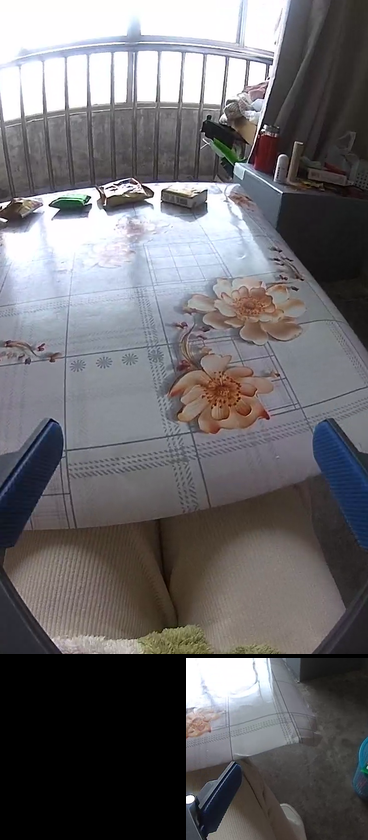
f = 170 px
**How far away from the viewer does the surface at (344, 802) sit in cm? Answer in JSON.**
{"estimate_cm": 62.4}

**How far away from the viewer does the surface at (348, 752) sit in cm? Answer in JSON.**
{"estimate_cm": 74.4}

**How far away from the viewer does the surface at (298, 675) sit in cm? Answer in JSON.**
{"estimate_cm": 105.0}

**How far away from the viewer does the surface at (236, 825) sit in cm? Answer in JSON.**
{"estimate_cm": 22.7}

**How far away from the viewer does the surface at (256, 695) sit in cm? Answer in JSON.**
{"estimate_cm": 30.0}

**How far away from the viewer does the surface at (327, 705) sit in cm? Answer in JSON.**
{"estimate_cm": 92.3}

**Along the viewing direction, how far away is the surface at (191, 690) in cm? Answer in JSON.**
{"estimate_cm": 33.6}

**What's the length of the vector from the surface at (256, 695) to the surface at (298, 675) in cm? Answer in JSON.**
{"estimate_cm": 86.4}

